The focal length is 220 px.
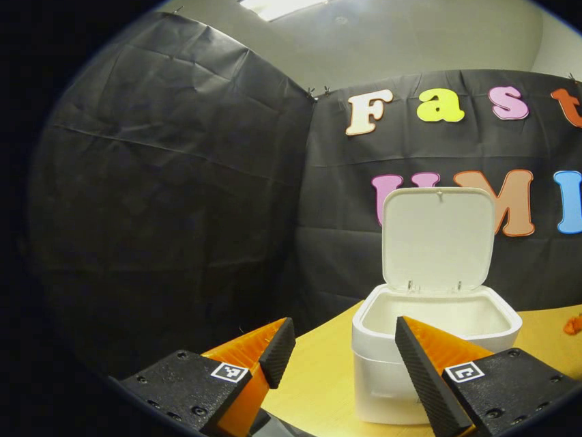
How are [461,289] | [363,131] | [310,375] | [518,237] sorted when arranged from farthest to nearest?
[363,131], [518,237], [310,375], [461,289]

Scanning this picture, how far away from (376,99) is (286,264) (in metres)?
1.082

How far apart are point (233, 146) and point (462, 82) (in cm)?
109.3

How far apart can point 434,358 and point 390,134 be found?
3.352 feet

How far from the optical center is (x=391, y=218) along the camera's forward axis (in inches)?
13.11

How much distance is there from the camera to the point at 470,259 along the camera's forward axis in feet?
0.864

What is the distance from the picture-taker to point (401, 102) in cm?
81.8

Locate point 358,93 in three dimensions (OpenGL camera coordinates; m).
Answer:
(0.330, 0.807, -0.984)

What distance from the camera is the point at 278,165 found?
958 mm

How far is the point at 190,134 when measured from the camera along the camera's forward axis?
1.870ft

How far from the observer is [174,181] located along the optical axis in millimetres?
557

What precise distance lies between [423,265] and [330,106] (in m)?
1.141

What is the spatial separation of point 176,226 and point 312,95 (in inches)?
44.50

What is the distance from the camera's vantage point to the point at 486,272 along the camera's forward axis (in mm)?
246

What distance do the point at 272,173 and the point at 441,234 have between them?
29.96 inches

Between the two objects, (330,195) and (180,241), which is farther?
(330,195)

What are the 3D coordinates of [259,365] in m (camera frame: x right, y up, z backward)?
(-0.021, -0.079, -0.081)

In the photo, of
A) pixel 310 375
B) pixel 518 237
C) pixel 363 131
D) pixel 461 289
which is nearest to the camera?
pixel 461 289

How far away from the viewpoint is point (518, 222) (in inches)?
17.86

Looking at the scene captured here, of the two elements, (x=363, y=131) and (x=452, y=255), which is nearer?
(x=452, y=255)

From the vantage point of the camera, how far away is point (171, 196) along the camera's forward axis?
558 millimetres

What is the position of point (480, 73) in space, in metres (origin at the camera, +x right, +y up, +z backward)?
(0.843, 0.840, -0.496)

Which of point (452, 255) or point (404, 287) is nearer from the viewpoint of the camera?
point (452, 255)
